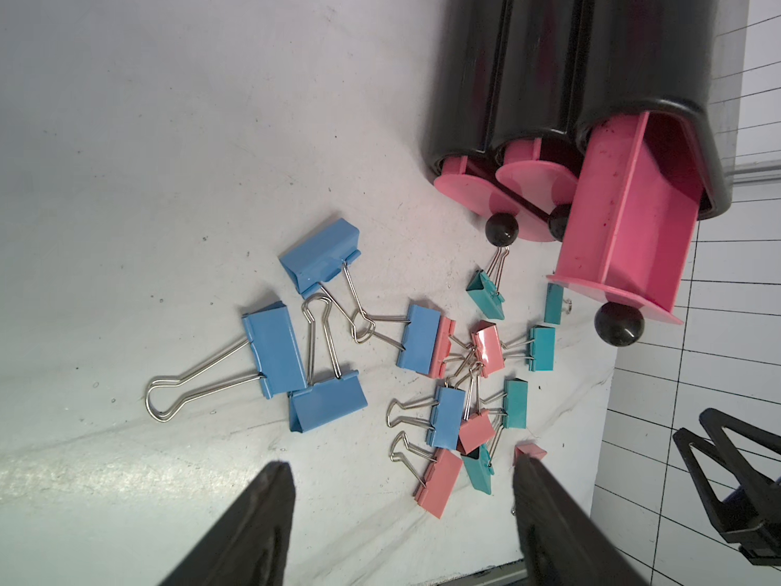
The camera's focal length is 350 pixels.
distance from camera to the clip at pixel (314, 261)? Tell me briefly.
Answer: Roughly 22.2 cm.
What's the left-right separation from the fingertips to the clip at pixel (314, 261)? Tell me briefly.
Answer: About 4.7 cm left.
